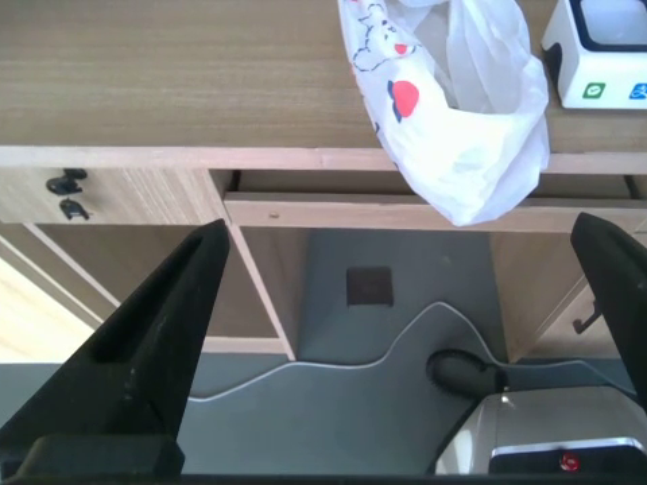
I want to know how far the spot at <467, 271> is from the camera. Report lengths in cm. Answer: 119.3 cm
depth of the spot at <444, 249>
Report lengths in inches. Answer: 48.5 in
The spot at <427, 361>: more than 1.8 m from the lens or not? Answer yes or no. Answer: No
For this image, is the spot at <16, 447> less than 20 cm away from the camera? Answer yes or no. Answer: Yes
